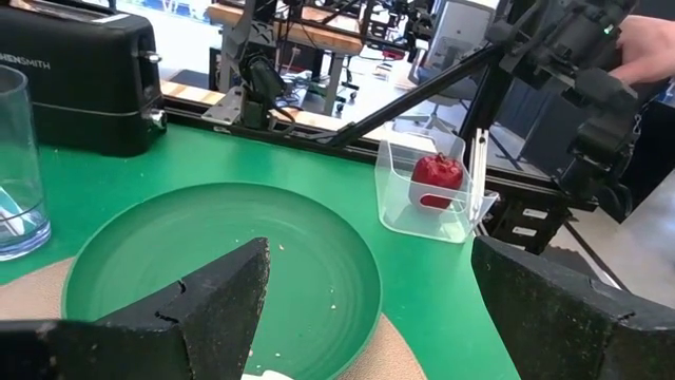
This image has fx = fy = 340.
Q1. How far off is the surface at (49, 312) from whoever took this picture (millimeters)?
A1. 263 mm, roughly.

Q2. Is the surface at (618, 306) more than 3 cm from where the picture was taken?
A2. Yes

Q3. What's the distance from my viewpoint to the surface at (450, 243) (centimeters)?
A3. The depth is 46.0 cm.

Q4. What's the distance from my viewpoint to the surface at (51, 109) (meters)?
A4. 0.412 m.

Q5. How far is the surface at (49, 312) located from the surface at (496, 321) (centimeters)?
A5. Around 32.4 cm.

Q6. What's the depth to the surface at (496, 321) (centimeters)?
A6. Estimated at 9.4 cm.

